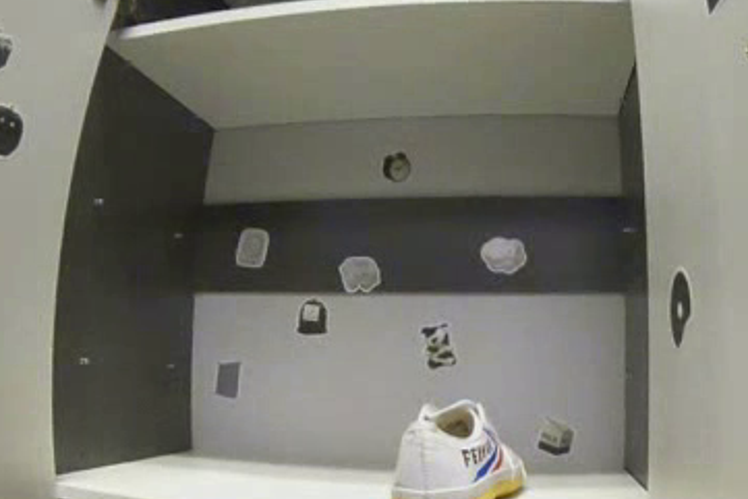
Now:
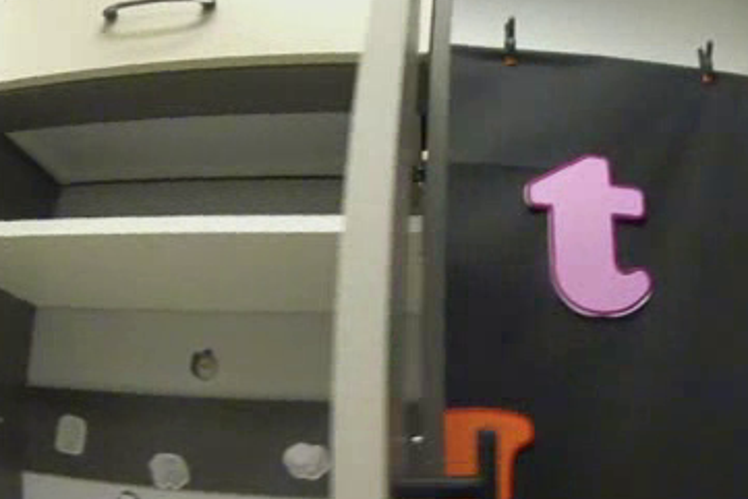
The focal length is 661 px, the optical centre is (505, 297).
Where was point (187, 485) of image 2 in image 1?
[378, 287]
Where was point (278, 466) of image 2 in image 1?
[475, 262]
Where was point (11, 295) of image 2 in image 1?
[193, 114]
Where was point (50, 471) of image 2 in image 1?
[226, 289]
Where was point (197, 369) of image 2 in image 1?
[390, 171]
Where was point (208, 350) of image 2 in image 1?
[400, 153]
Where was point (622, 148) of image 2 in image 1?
out of view
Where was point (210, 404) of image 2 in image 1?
[402, 205]
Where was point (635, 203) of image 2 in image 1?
out of view
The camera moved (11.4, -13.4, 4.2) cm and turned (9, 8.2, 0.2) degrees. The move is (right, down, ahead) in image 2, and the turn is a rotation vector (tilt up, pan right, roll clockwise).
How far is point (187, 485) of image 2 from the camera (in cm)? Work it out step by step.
Match in image 1: (378, 287)
Lens distortion: too large to triangulate
Depth: about 64.9 cm
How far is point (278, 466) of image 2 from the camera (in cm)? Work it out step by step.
Match in image 1: (475, 262)
Lens distortion: too large to triangulate
Depth: about 66.9 cm
